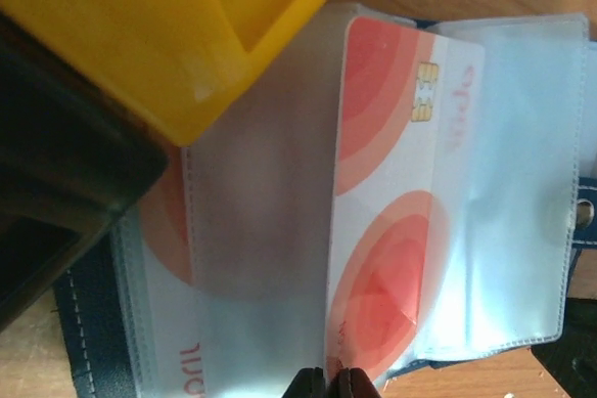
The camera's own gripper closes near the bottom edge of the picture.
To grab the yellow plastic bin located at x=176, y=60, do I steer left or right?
left
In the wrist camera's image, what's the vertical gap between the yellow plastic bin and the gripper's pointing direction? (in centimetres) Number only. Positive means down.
-7.2
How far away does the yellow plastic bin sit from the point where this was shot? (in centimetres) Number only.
4.4
